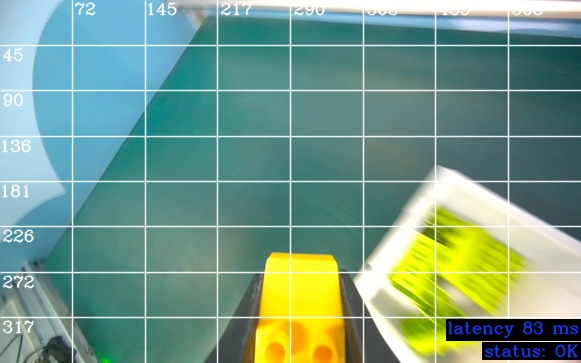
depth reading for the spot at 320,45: 429 mm
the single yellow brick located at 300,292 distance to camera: 74 mm
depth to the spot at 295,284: 76 mm
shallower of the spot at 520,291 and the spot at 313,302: The spot at 313,302
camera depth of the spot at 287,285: 76 mm
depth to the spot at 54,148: 447 mm
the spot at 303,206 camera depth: 322 mm
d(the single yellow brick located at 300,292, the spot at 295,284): 3 mm
